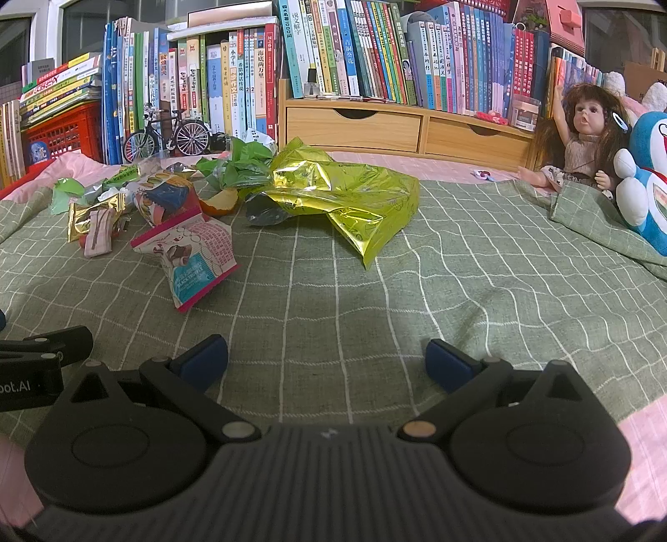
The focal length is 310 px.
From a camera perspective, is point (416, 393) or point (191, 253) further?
point (191, 253)

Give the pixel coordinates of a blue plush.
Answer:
(646, 179)

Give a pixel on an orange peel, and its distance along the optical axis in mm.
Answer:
(219, 204), 269 mm

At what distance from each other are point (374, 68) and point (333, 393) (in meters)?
0.558

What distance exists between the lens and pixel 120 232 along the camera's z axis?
242 millimetres

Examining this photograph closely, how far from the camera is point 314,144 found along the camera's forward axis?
1.641ft

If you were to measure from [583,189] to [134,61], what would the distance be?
0.765m

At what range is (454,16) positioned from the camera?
0.382 metres

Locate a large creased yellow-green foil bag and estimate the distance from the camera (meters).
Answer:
[346, 196], 0.233 meters

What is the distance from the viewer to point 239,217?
0.269 metres

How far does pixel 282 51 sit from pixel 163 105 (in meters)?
0.239

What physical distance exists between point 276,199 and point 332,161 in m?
0.089

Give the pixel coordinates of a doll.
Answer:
[584, 138]

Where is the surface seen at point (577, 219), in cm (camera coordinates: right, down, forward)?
(31.4, -5.9, 29.5)

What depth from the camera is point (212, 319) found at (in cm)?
16.5

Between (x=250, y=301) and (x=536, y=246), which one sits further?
(x=536, y=246)

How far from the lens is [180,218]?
0.689 feet

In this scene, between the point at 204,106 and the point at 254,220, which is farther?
the point at 204,106

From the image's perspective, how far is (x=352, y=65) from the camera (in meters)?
0.478

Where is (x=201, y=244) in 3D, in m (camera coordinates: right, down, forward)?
(-0.078, -0.013, 0.177)

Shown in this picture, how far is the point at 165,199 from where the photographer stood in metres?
0.194
